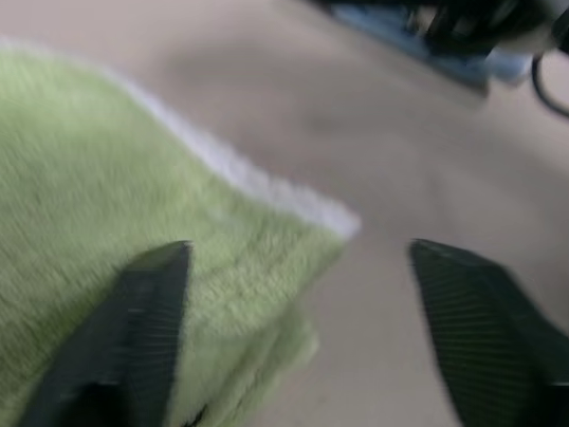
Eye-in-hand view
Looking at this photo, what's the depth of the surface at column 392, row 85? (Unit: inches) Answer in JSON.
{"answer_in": 12.3}
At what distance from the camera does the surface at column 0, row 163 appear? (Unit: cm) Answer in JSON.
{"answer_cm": 9.4}
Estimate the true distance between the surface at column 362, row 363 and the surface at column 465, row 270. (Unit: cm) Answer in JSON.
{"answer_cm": 9.0}
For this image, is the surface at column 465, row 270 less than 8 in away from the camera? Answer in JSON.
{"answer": true}
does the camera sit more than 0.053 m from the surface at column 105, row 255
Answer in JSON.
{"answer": true}
